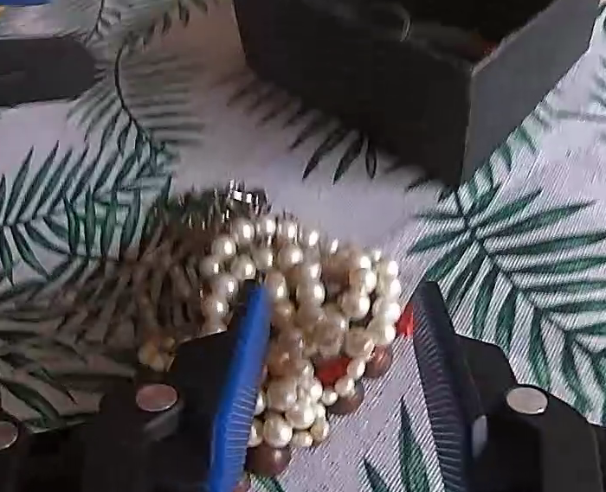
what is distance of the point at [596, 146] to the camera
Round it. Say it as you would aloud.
Eight inches

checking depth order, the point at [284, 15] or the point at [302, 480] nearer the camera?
The point at [302, 480]

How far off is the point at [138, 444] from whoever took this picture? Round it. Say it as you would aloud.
Three inches

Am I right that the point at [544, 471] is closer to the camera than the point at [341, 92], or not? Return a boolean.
True

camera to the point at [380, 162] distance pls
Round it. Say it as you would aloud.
Eight inches

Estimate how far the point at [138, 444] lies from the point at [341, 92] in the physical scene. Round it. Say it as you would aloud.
Seven inches

